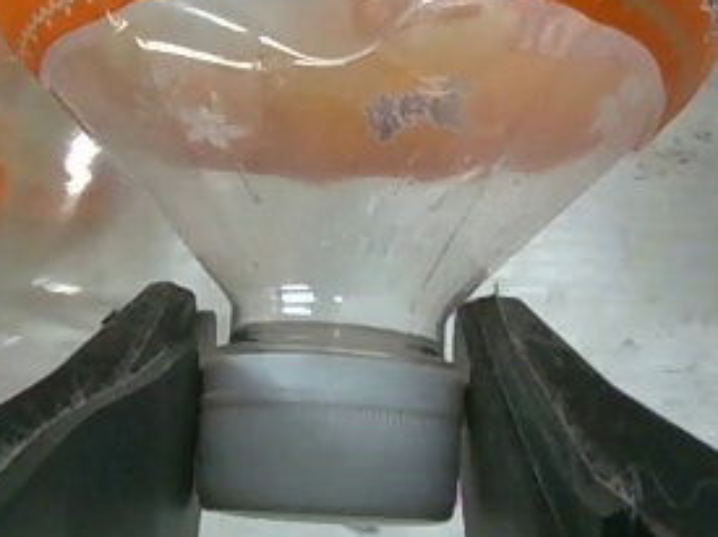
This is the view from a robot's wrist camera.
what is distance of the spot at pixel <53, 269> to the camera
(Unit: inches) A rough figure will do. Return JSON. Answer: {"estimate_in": 12}
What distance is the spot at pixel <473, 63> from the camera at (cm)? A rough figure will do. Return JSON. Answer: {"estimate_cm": 12}
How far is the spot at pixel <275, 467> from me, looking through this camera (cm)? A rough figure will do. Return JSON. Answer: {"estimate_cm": 12}
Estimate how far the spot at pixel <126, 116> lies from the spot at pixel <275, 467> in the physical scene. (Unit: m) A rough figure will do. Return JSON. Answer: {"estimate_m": 0.04}
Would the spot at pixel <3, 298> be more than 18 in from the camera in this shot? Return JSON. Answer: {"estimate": false}
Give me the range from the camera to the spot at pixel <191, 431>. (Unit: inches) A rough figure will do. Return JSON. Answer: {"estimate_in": 5}
